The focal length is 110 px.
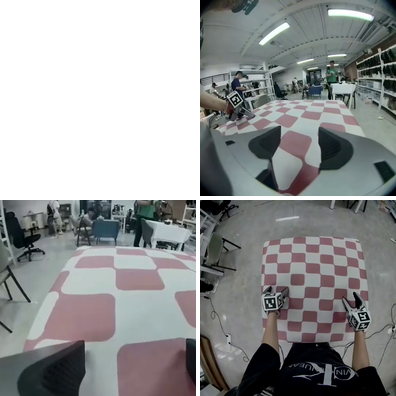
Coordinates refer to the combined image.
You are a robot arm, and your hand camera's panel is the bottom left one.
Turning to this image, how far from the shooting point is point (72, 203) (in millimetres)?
4184

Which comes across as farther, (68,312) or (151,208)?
(151,208)

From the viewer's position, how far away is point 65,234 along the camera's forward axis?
13.978 ft

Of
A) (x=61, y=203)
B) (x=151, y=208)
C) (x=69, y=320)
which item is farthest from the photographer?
(x=61, y=203)

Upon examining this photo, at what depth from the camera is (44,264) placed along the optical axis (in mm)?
2181

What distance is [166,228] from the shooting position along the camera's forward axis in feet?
3.87

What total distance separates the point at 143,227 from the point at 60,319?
1993 millimetres

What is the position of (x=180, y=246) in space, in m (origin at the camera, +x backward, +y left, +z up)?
(-1.345, -1.329, 0.875)

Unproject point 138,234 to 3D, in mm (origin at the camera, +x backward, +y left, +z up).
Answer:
(-2062, -832, 1424)

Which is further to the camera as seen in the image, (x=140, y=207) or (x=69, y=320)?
(x=140, y=207)

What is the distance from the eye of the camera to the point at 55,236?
4.08 m

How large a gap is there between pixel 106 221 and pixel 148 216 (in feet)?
3.44

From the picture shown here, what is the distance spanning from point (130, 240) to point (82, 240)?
1.52 meters

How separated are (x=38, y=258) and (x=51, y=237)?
2236 millimetres

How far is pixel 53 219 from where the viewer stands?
4.04 metres

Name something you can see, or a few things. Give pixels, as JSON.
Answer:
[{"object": "tablecloth", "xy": [147, 286]}]

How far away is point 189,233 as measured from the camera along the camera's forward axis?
113.5 cm

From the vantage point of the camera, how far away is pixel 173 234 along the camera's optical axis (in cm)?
121.7
